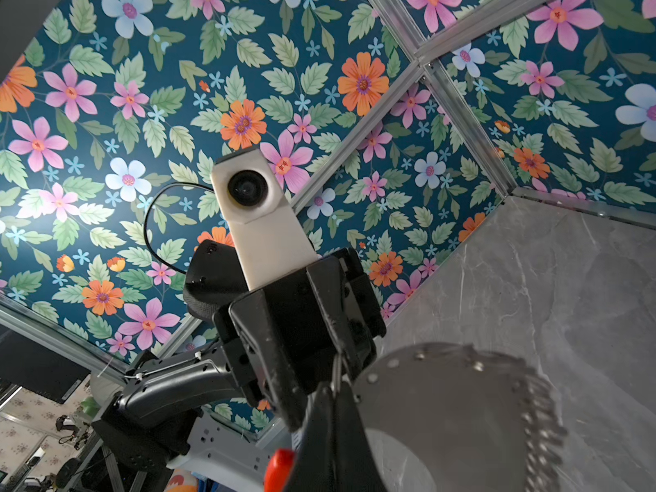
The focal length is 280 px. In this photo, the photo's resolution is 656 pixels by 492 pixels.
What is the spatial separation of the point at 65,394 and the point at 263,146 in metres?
0.852

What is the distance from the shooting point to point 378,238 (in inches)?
29.67

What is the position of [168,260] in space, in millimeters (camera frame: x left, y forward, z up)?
(387, 680, -33)

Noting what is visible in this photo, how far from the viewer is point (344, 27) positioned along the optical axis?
0.578m

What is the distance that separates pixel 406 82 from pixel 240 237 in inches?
23.78

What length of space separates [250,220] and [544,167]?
67.6 cm

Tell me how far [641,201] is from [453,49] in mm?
406

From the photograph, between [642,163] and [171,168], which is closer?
[642,163]

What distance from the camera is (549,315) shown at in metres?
0.469

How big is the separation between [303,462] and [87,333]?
0.885 m

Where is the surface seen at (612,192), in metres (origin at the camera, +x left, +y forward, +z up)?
(-0.518, 0.490, 0.092)

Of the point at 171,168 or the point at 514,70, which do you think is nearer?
the point at 514,70

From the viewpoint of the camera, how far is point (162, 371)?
1.126 feet

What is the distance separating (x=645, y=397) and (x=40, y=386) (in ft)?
4.095

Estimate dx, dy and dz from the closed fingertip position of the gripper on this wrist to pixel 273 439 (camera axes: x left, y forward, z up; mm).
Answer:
(156, 719, -474)

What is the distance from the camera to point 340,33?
0.580 metres

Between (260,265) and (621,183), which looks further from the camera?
(621,183)

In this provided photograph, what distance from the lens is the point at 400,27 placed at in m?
0.574

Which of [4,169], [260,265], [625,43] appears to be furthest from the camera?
[4,169]

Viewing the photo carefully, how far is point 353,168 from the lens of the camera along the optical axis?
0.682 metres

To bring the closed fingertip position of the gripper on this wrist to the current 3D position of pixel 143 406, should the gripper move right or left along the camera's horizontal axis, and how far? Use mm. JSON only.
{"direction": "left", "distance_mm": 220}

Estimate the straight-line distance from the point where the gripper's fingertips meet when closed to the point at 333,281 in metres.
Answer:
0.063

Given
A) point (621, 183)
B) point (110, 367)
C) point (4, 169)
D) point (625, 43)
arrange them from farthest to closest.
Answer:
point (110, 367) > point (4, 169) > point (621, 183) > point (625, 43)

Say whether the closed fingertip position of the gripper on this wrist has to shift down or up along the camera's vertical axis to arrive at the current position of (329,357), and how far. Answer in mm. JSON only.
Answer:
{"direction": "down", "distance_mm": 19}

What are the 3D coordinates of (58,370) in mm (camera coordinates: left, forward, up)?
(730, 773, -313)

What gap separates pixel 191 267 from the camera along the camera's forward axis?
24.3 cm

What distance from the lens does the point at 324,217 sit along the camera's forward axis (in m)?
0.710
